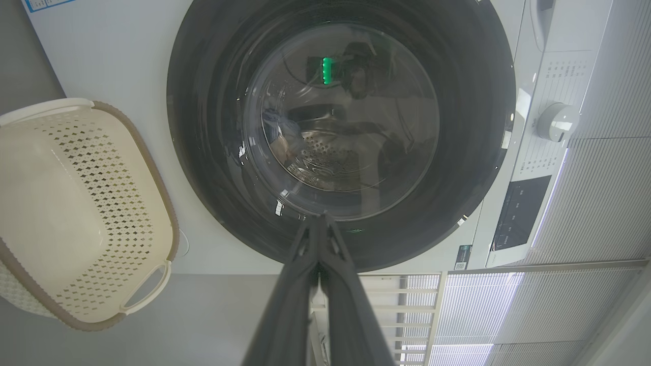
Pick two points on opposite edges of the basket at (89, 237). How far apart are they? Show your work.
Real size ≈ 30.8 cm
Edges: (89, 100), (89, 330)
Apparent size = 330 − 100 = 230 px
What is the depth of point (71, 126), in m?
0.372
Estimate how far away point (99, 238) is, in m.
0.465
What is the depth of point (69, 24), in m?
0.338
